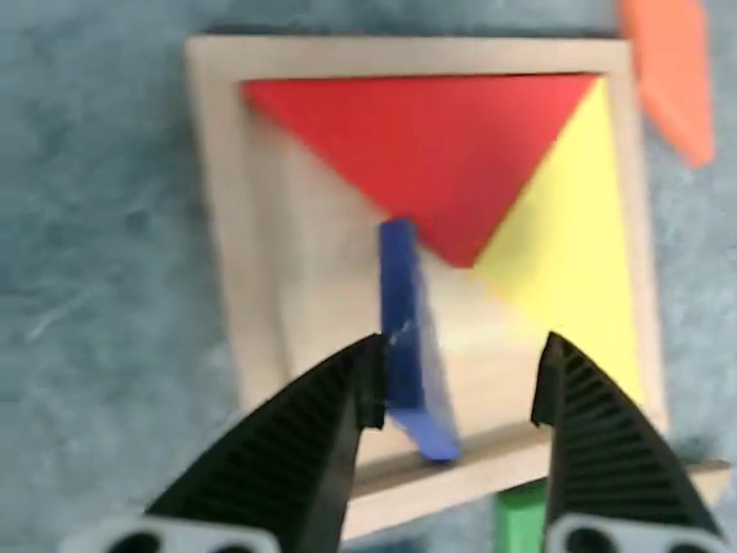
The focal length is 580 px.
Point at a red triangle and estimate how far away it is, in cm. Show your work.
Location: (442, 150)
Endpoints: (418, 77), (421, 232)
Span in the image = √((421 − 418)² + (232 − 77)²) = 155 px
Real span ≈ 3.9 cm
Depth = focal length × real span / span in the image = 580 × 3.9 / 155 = 14.6 cm
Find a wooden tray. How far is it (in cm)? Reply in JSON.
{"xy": [293, 230], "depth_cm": 14.3}
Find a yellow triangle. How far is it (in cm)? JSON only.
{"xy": [554, 259], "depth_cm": 16.3}
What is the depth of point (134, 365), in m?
0.133
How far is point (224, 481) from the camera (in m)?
0.083
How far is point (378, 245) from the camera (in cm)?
13.7
